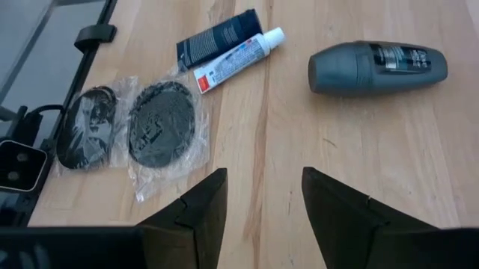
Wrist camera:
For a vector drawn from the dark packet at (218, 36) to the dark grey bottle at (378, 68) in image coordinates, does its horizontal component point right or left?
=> right
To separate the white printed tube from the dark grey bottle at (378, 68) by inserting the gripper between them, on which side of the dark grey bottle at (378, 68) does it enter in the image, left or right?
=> left
